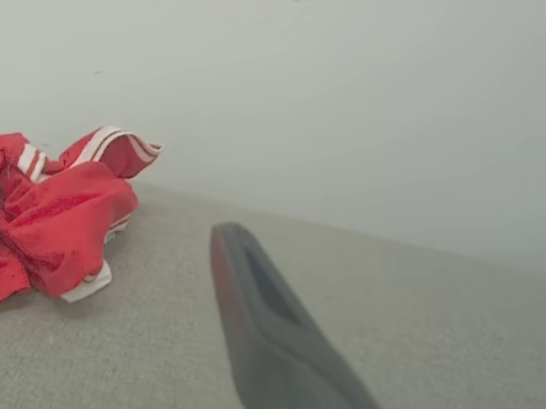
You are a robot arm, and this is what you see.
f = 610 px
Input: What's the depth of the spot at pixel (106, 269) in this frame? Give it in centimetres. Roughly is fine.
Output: 37 cm.
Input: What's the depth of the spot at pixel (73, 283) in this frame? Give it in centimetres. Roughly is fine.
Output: 31 cm.
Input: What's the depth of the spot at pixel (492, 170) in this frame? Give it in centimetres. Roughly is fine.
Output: 72 cm.
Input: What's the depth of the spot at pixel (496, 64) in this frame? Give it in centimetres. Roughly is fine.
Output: 68 cm.
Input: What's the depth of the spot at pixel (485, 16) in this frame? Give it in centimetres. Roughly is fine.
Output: 66 cm.
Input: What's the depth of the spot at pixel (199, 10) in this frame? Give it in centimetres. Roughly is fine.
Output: 67 cm.
